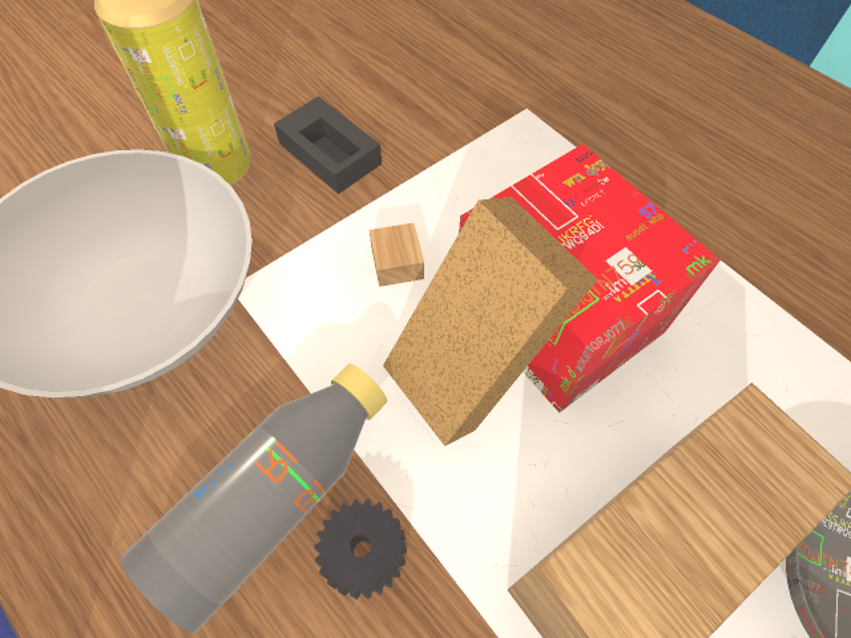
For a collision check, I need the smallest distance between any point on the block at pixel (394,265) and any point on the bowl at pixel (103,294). 0.075 metres
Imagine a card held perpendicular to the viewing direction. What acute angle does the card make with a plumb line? 61 deg
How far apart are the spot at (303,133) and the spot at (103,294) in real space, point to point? 0.176 metres
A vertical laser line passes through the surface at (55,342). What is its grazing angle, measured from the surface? 56 deg
